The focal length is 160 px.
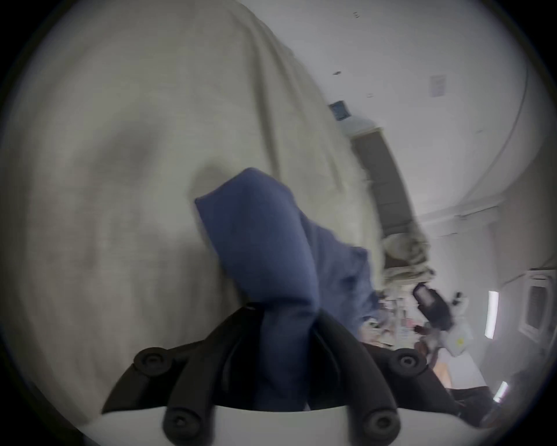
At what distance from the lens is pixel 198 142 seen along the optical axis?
0.082 metres

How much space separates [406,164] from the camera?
149.1 cm

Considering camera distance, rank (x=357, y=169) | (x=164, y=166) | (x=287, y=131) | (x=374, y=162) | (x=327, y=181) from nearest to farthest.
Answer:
(x=164, y=166) < (x=287, y=131) < (x=327, y=181) < (x=357, y=169) < (x=374, y=162)

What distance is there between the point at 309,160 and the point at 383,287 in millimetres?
883

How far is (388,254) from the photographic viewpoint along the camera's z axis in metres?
0.823

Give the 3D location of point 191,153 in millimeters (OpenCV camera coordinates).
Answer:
(-49, -39, 78)

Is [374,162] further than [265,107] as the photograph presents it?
Yes

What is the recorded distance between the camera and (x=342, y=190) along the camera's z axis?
378 millimetres

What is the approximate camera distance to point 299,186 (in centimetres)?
18.3

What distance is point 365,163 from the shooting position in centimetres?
107.1

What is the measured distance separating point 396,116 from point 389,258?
111.4 cm

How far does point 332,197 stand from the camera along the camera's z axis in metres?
0.295

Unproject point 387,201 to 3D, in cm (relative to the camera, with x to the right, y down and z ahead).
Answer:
(70.9, -14.7, 92.6)

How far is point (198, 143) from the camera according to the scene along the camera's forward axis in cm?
8.2

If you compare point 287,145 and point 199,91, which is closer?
point 199,91

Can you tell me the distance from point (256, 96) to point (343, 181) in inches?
13.96

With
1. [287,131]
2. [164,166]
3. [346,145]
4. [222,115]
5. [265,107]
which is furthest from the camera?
[346,145]

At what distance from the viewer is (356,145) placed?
114.4 cm

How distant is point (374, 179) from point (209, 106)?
1.183 metres

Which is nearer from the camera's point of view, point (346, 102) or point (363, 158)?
point (346, 102)

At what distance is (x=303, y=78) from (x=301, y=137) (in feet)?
1.308

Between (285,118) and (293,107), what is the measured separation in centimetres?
6.5

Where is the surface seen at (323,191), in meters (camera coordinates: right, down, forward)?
(0.069, -0.050, 0.249)
